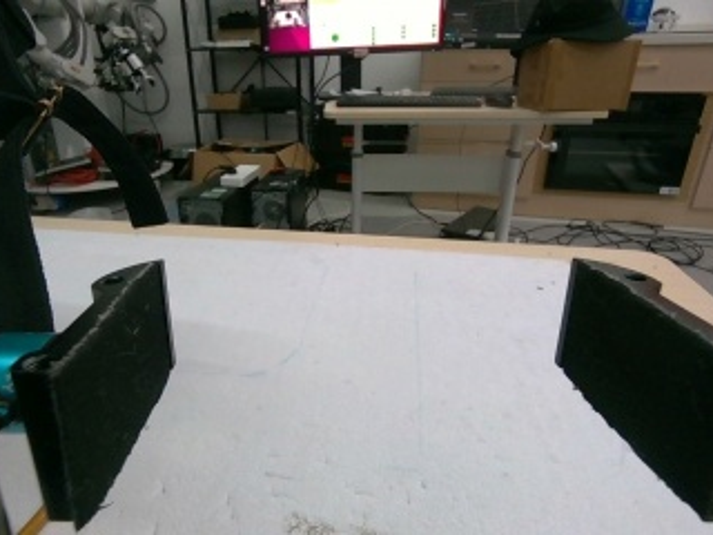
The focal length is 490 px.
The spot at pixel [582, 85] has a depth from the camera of 1.33 m.
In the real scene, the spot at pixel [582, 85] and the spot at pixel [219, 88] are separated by 2.50 m, point to point.
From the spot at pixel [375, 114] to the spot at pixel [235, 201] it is 0.56 m.
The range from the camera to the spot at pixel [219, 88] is 3.18 m.
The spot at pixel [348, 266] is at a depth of 0.41 m.
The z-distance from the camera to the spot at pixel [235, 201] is 1.60 m.
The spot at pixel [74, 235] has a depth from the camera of 0.45 m.
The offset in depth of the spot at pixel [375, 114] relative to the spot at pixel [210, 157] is -1.13 m.
